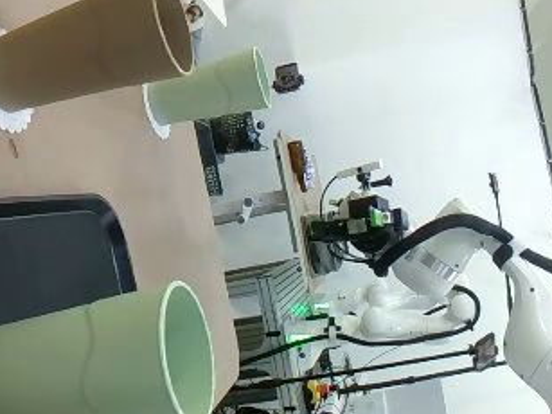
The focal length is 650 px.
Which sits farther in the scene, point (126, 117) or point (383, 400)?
point (383, 400)

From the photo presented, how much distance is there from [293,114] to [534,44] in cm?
166.5

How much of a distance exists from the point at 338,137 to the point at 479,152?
0.73 m

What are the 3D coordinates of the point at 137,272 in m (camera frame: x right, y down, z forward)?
(-0.157, 0.073, 0.726)

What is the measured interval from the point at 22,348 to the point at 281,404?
2.18 metres

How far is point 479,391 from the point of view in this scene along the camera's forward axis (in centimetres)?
323.9

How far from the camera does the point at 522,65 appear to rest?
3207 millimetres

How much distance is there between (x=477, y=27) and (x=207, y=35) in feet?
4.53

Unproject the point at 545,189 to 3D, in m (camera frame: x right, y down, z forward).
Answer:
(1.426, -0.118, 3.265)

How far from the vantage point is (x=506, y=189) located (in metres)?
3.26

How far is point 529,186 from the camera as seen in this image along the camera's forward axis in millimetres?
3260

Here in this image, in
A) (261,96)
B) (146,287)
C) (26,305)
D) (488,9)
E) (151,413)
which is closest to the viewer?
(151,413)

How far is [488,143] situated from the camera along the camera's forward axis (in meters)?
3.24

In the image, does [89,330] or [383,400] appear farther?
[383,400]

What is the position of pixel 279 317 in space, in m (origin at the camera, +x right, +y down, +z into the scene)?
(0.016, 0.401, 2.351)

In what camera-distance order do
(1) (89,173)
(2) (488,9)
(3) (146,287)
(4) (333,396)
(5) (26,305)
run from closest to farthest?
(5) (26,305)
(1) (89,173)
(3) (146,287)
(4) (333,396)
(2) (488,9)

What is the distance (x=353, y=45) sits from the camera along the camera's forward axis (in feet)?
10.56

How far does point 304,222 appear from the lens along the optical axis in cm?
221.3

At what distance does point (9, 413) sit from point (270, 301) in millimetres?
2024

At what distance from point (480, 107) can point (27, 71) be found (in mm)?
3047

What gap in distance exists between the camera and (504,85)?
3213 mm

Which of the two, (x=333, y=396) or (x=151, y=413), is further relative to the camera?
(x=333, y=396)

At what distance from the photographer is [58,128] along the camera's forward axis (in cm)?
59.6
